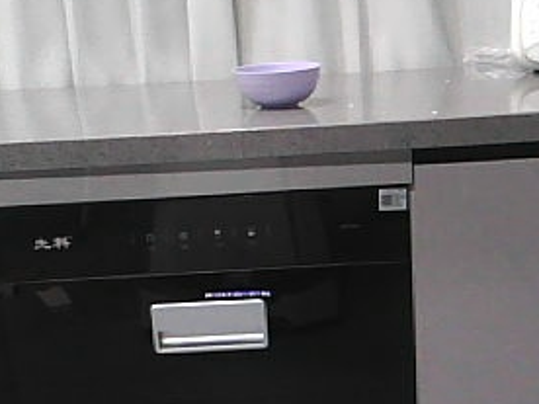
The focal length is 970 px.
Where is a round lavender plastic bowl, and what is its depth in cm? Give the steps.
Pixel: (270, 84)
Endpoints: (240, 87), (316, 82)
Span in the image = √((316 − 240)² + (87 − 82)²) = 76 px
Real span ≈ 11.0 cm
Distance = focal length × real span / span in the image = 970 × 11.0 / 76 = 140.4 cm
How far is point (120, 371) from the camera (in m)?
1.356
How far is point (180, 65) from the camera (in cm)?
177.4
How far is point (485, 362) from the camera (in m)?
1.364
